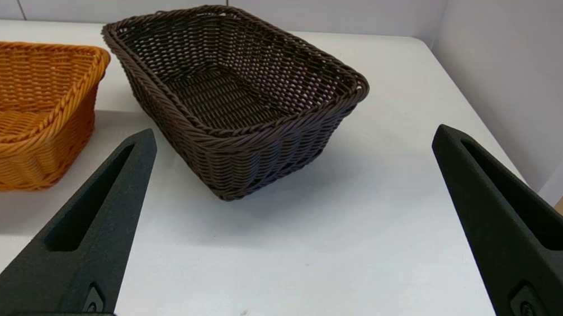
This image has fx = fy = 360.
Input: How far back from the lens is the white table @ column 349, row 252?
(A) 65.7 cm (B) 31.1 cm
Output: B
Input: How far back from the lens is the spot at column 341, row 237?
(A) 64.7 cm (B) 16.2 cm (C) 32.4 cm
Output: C
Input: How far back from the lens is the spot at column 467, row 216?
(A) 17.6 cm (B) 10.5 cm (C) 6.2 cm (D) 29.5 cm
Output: B
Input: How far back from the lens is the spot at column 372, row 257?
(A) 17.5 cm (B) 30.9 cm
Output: B
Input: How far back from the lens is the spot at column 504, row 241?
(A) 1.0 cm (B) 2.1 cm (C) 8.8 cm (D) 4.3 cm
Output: C
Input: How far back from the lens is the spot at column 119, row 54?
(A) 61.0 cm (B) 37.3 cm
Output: B
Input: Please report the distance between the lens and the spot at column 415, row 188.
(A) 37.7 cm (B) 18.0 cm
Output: A
